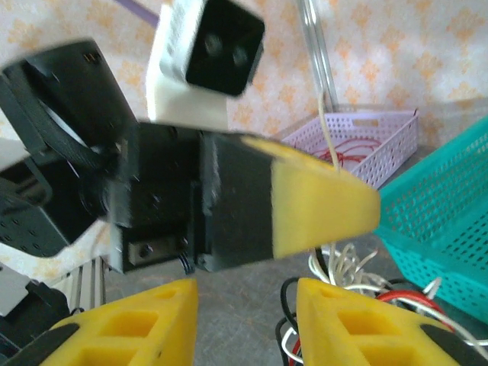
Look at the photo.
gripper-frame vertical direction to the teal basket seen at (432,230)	down
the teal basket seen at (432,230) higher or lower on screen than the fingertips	higher
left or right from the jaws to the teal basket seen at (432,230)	right
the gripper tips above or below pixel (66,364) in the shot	above
